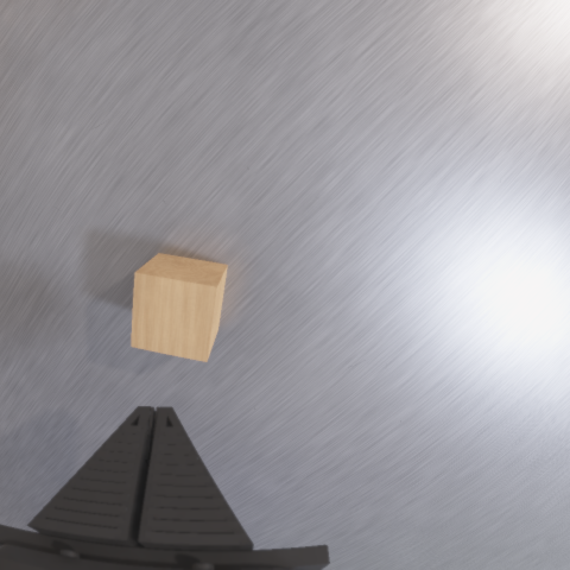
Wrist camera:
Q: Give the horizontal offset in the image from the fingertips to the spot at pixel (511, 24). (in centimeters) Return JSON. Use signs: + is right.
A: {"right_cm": 15.8}
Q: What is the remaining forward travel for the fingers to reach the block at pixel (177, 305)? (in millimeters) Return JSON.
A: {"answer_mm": 42}
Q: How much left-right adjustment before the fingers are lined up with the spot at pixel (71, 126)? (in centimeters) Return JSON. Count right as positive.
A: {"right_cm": -4.8}
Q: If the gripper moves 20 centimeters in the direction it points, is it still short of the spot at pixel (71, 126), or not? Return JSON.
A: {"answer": false}
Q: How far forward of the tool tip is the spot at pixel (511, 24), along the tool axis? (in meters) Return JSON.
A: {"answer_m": 0.110}
